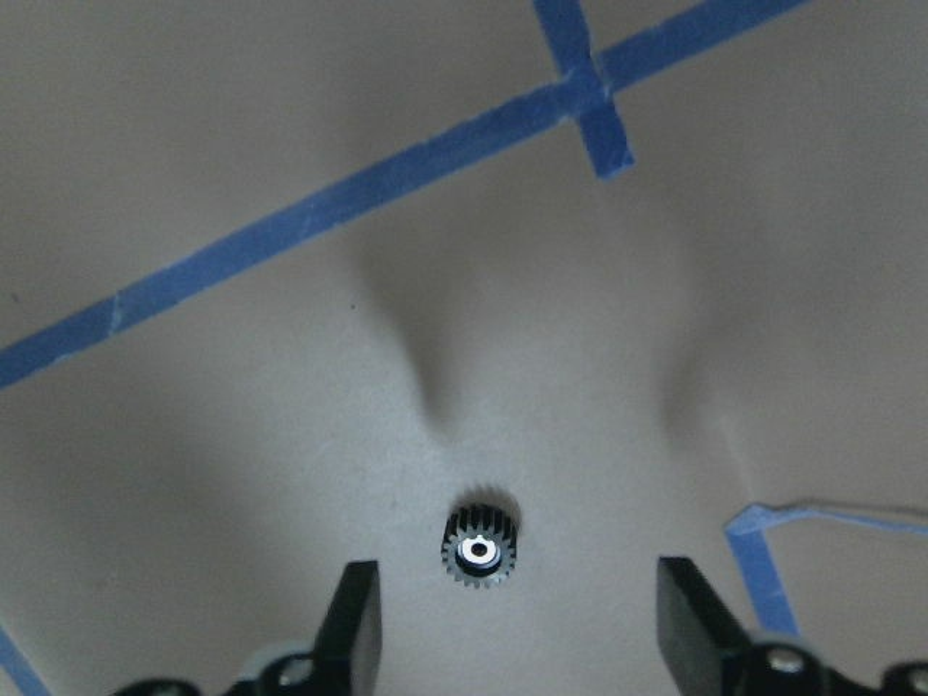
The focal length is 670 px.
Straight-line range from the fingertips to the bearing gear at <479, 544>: 4 cm.
